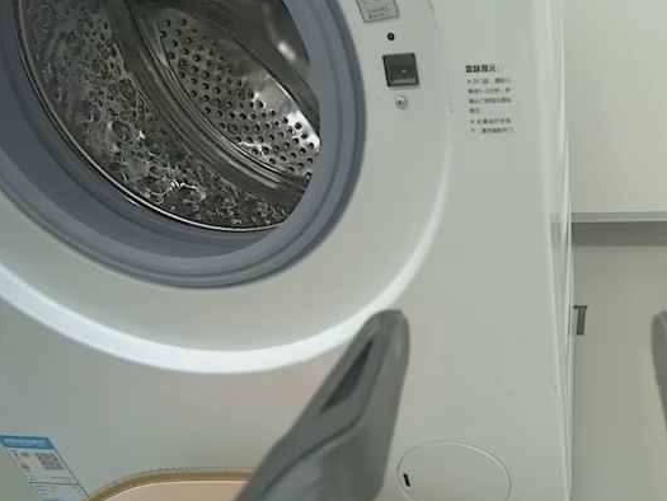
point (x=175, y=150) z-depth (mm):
837
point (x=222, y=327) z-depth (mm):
570
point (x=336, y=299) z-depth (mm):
519
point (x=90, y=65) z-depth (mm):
759
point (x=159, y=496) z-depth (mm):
593
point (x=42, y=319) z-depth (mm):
604
